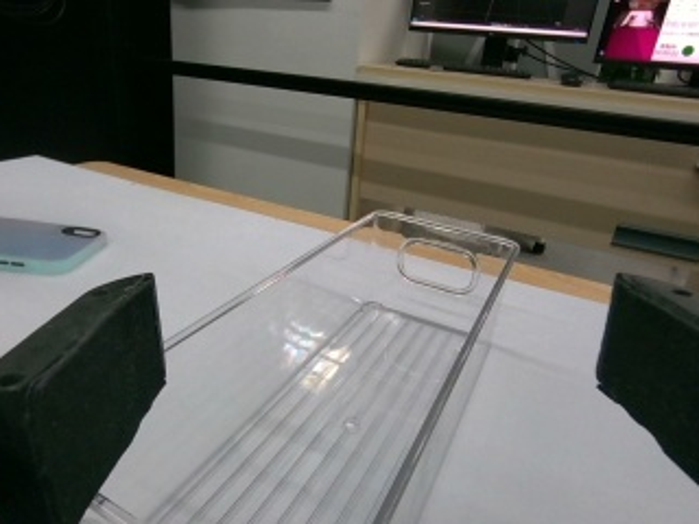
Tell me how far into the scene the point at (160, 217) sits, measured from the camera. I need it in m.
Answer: 0.485 meters
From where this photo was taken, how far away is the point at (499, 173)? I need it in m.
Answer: 1.374 meters
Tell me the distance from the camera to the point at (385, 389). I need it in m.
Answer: 0.269 meters
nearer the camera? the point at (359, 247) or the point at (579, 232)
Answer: the point at (359, 247)
